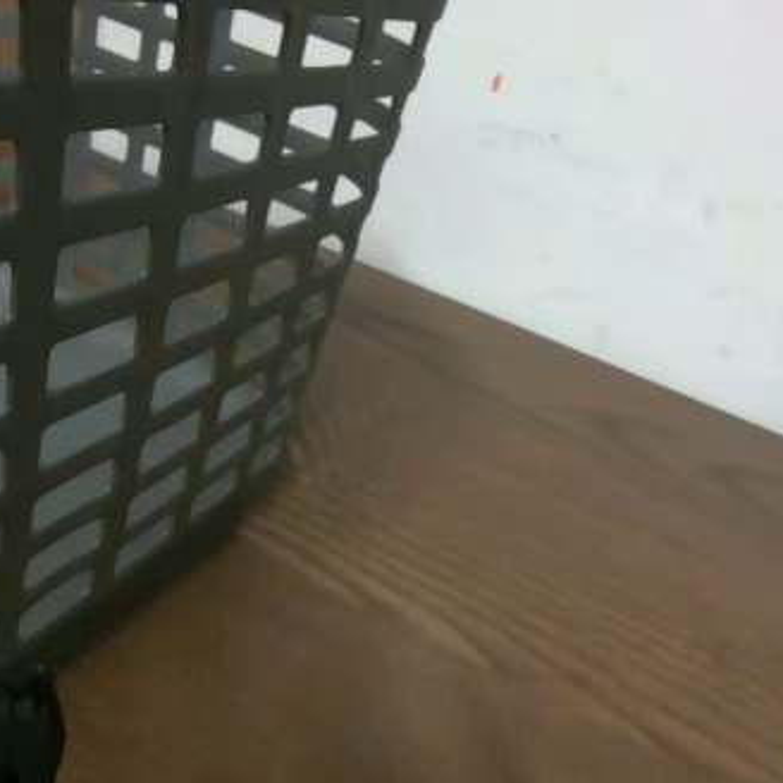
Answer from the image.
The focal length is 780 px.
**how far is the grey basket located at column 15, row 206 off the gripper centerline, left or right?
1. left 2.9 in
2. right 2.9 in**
1

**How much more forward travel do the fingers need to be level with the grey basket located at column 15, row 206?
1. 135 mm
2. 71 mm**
2

